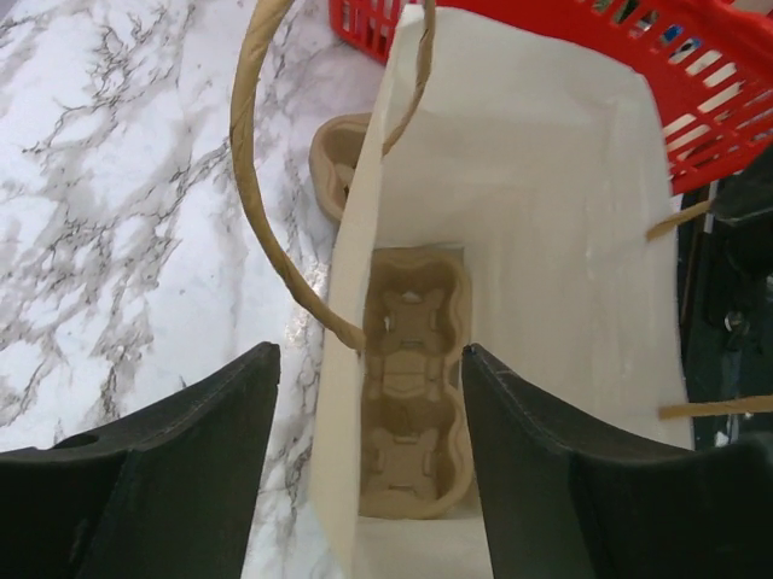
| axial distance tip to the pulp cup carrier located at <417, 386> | 10 centimetres |
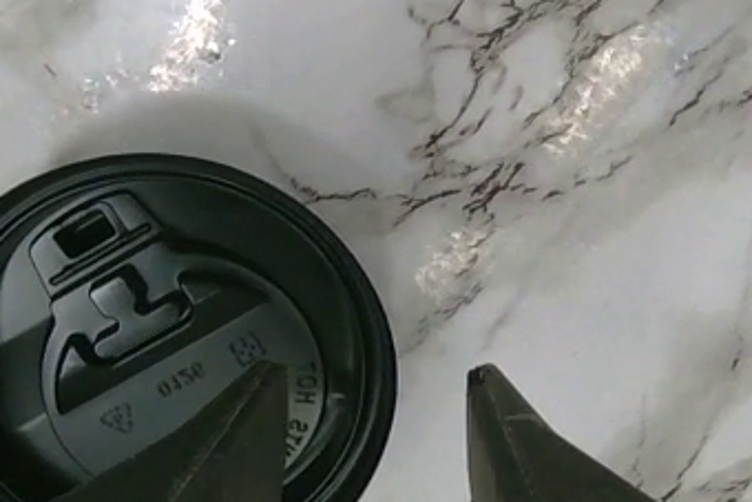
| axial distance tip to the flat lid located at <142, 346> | 2 centimetres |
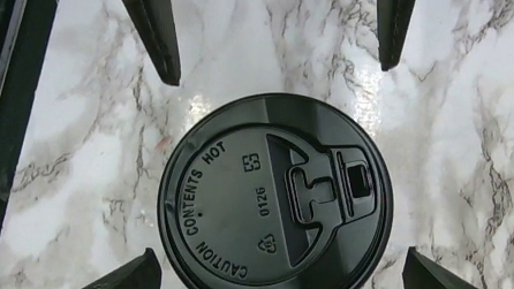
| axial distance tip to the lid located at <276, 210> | 2 centimetres |
